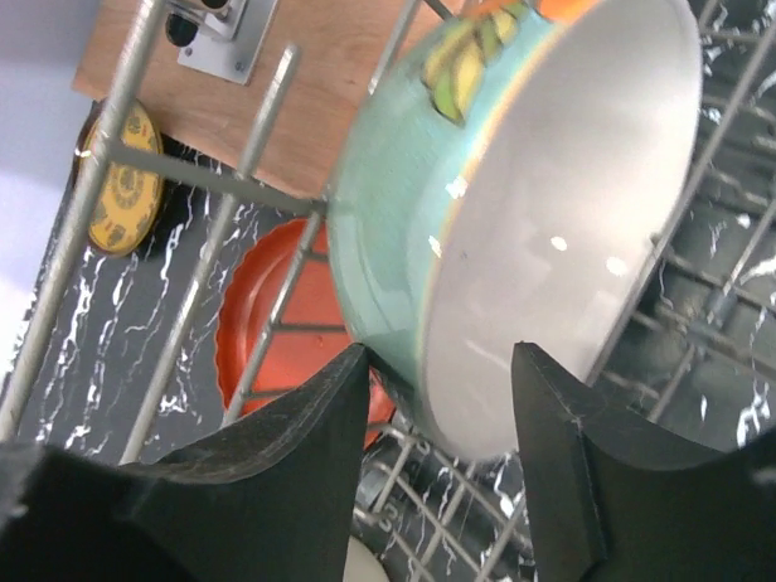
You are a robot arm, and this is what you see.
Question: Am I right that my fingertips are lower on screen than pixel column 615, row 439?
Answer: No.

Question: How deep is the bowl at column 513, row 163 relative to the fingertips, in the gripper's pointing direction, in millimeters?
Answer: I'd say 85mm.

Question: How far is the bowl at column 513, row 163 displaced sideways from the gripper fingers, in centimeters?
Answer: 2.7cm to the right, roughly.

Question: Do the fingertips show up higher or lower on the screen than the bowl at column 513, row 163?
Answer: In the picture, the fingertips appear lower than the bowl at column 513, row 163.

